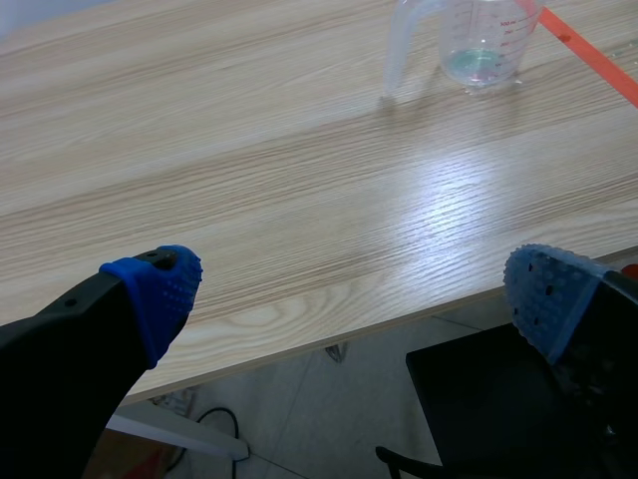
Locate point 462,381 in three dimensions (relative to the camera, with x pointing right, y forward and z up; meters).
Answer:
(0.158, 0.441, -0.152)

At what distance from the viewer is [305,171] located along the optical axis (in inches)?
13.19

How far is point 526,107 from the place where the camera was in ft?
1.11

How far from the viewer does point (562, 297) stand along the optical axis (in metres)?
0.09

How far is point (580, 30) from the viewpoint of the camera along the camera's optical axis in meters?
0.38

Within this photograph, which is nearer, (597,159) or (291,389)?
(597,159)

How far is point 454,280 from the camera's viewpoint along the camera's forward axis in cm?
26.4

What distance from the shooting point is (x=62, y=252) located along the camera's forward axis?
0.33m

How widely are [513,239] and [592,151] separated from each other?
10.7cm

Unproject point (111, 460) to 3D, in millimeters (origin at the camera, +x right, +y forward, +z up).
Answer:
(-384, 707, -389)

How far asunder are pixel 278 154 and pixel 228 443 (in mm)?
654

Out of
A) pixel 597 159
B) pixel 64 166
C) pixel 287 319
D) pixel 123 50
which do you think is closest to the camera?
pixel 287 319

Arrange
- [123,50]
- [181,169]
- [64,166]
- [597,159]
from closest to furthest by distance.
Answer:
[597,159]
[181,169]
[64,166]
[123,50]

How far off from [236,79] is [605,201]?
35.9 centimetres

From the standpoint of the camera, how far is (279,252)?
0.30 m

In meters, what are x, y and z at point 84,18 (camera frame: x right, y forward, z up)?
(-0.334, 0.545, 0.322)

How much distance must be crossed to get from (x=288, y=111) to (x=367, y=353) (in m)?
0.71

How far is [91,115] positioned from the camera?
0.42m

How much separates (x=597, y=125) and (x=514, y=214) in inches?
4.62

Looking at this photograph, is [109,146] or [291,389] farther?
[291,389]

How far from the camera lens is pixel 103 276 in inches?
3.30

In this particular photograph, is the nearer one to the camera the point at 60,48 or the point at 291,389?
the point at 60,48

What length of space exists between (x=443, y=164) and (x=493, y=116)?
0.234ft
